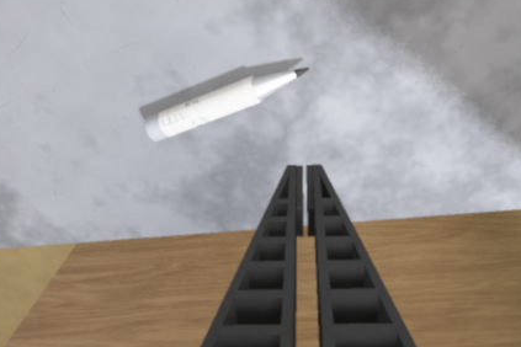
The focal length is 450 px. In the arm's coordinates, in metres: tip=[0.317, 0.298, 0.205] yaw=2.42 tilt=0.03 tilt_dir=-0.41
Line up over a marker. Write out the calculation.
Marker: at (217, 103)
Spot straight below the gripper: (309, 68)
Offset right in the picture ≈ -0.048 m
Offset up in the picture ≈ -0.014 m
Picture right, in the arm's axes = (cos(yaw), sin(yaw)) = (cos(2.42), sin(2.42)) = (-0.751, 0.661)
Picture up, in the arm's axes = (-sin(yaw), cos(yaw)) = (-0.661, -0.751)
Move = offset right * picture right + offset up * picture up = -0.048 * (-0.751, 0.661) + (-0.014) * (-0.661, -0.751) = (0.045, -0.021) m
New position = tip + move = (0.317, 0.298) + (0.045, -0.021) = (0.362, 0.277) m
Length of the move = sqrt(0.045^2 + (-0.021)^2) = 0.050 m
Lined up before the move (within 0.02 m)? 0.050 >= 0.02, so no
